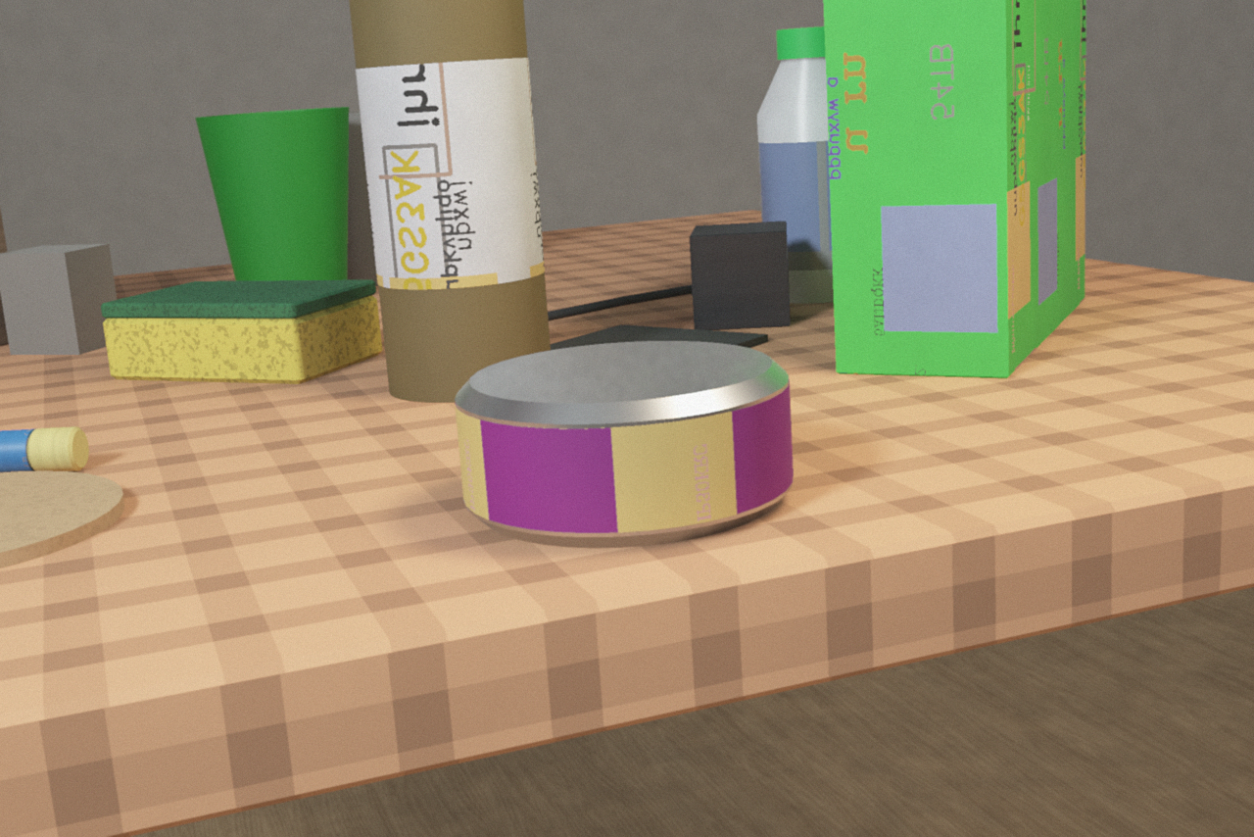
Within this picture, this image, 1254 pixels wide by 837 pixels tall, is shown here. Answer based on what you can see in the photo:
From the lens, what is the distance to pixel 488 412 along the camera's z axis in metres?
0.359

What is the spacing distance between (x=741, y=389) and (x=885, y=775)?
1544mm

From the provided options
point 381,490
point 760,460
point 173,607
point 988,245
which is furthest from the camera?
point 988,245

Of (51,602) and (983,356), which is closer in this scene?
(51,602)

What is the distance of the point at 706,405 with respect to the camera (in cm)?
34.9

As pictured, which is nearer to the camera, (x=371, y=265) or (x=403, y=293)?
(x=403, y=293)

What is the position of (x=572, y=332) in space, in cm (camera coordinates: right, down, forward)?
(-2.3, -3.7, 65.0)

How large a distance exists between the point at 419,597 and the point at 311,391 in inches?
9.76

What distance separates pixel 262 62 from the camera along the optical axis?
391.4cm

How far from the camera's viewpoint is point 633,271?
830mm

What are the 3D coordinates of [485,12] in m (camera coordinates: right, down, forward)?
(-0.047, -0.135, 0.502)

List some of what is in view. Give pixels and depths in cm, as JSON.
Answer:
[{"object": "can", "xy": [625, 443], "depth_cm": 34.4}, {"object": "block", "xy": [56, 298], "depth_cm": 67.5}]

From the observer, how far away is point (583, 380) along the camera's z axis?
37.2 centimetres

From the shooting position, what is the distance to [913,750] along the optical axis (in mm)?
1872

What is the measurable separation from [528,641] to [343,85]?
150.56 inches

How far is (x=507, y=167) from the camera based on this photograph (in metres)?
0.516

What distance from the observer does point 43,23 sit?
3819 mm

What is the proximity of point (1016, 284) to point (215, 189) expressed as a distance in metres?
0.432
